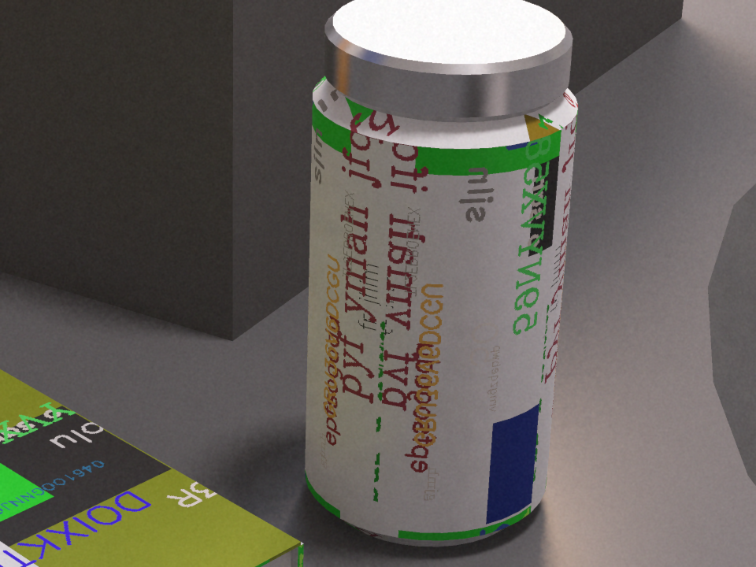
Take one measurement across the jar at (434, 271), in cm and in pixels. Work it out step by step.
Actual span ~ 6.7 cm
Opposite edges: (309, 269), (563, 275)
Apparent span = sqrt((563 - 309)**2 + (275 - 269)**2) = 254 px
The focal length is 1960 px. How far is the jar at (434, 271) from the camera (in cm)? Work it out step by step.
Depth = focal length * actual span / apparent span = 1960 * 6.7 / 254 = 51.7 cm
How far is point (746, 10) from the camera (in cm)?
96.6
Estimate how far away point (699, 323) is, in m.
0.658
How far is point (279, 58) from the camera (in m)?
0.618
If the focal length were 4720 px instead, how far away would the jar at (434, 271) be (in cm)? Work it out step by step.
Depth = focal length * actual span / apparent span = 4720 * 6.7 / 254 = 124.5 cm
